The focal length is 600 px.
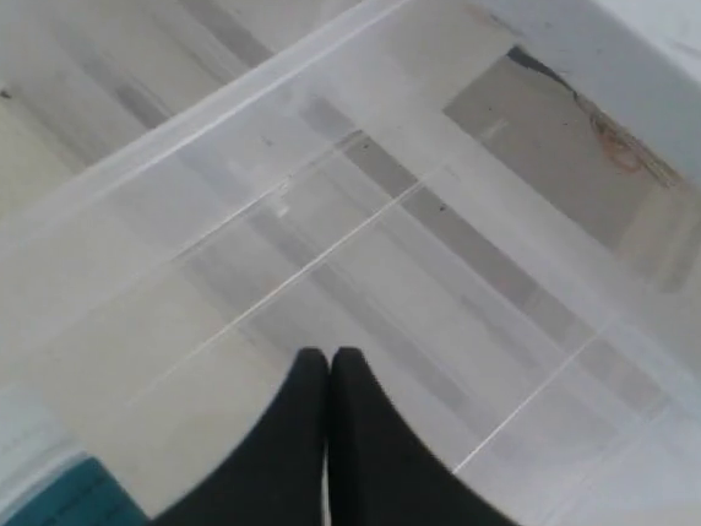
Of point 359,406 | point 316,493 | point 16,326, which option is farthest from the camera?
point 16,326

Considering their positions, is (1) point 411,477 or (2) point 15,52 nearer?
(1) point 411,477

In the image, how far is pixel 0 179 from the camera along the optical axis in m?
0.322

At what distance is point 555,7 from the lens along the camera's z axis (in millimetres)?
123

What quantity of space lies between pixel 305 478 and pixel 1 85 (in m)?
0.345

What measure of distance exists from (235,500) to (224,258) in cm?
26.3

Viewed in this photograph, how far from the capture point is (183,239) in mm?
335

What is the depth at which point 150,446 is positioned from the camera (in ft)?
0.934

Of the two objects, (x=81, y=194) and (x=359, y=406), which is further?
(x=81, y=194)

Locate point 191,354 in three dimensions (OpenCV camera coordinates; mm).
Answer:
(-81, 47, 310)

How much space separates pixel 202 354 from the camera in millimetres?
312

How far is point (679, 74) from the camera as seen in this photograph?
0.118 m

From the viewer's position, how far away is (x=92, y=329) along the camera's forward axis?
0.990 ft

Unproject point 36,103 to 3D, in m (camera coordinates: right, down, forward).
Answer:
(-0.176, -0.089, 0.335)

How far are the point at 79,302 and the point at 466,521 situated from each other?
282 millimetres

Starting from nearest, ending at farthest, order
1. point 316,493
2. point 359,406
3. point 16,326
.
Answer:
1. point 316,493
2. point 359,406
3. point 16,326

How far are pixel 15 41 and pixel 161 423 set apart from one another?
204 mm

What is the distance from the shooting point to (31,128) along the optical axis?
34.1cm

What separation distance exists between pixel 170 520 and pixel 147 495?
236mm

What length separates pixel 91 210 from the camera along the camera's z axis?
0.330m

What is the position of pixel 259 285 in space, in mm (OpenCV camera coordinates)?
(-48, 12, 320)

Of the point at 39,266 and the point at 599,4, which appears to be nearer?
the point at 599,4

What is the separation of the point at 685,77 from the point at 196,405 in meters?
0.253
